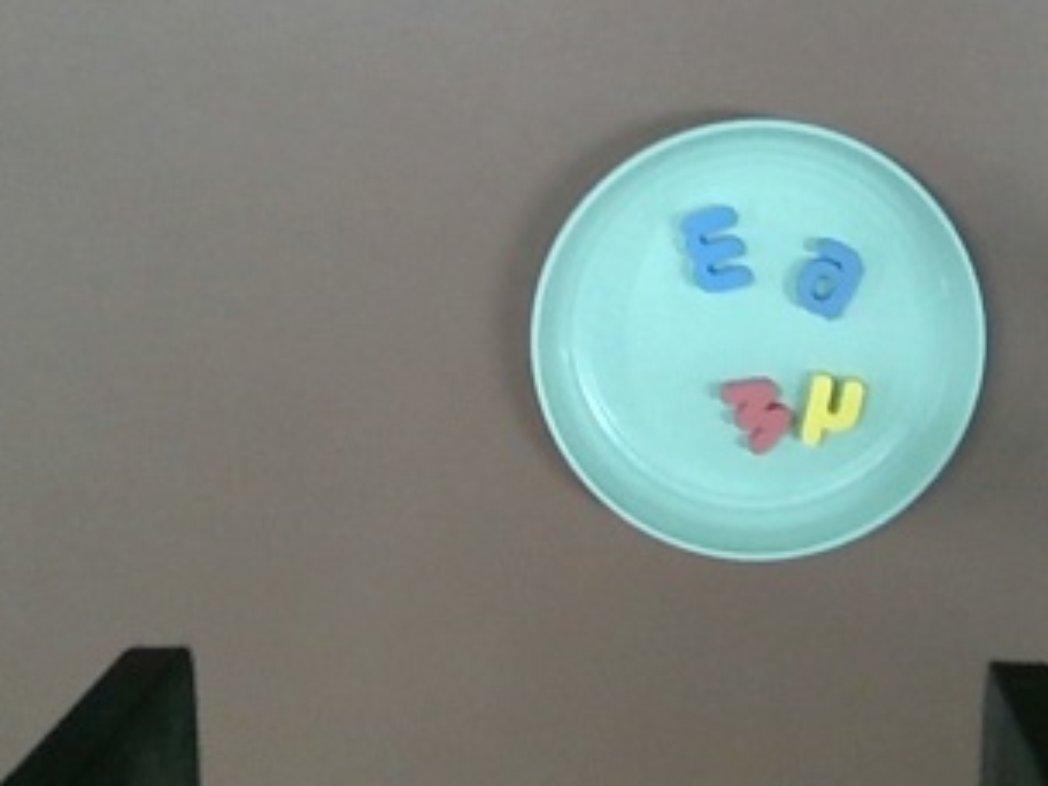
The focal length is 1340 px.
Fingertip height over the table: 44.7 cm
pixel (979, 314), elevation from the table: 3.0 cm
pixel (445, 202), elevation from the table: 0.0 cm
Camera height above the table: 59.8 cm
